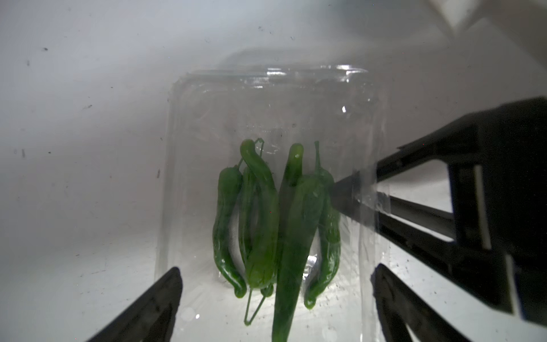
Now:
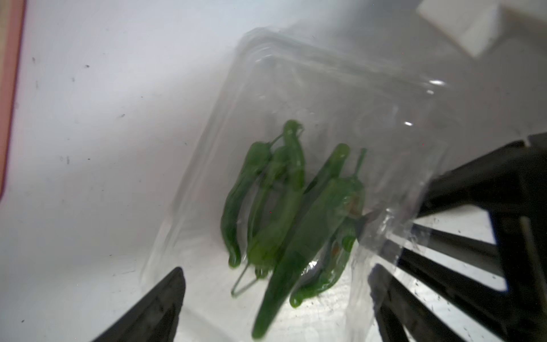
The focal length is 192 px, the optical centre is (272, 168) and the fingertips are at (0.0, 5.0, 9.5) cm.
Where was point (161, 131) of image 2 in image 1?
[133, 125]
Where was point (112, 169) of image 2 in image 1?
[78, 164]
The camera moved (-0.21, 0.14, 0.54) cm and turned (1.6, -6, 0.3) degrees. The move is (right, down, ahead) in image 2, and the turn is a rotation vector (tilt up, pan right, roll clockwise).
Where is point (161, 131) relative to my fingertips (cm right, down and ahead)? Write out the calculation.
Match in image 1: (133, 125)
Lens distortion: small
With the camera's turn undone = (133, 125) rotated by (-1.6, 6, -0.3) degrees = (162, 134)
Parallax in y = 134 - 131 = 3 px, too small to triangulate
Estimated depth ≈ 19.9 cm
Right of the camera ≈ -11.6 cm
Down from the camera ≈ -3.5 cm
From the fingertips = (right, down, depth) - fingertips = (-11.6, -3.5, 19.9) - (0.0, 5.0, 9.5) = (-11.6, -8.5, 10.4) cm
Between the fingers? no
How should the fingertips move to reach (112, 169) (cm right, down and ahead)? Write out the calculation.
Match in image 1: (78, 164)
Lens distortion: small
With the camera's turn undone = (78, 164) rotated by (-1.6, 6, -0.3) degrees = (115, 170)
Parallax in x = 115 - 112 = 3 px, too small to triangulate
Estimated depth ≈ 20.9 cm
Right of the camera = (x - centre x) × depth / focal length = (112 - 272) × 20.9 / 192 = -17.4 cm
Down from the camera = (y - centre y) × depth / focal length = (169 - 168) × 20.9 / 192 = 0.1 cm
From the fingertips = (right, down, depth) - fingertips = (-17.4, 0.1, 20.9) - (0.0, 5.0, 9.5) = (-17.4, -4.9, 11.4) cm
Between the fingers? no
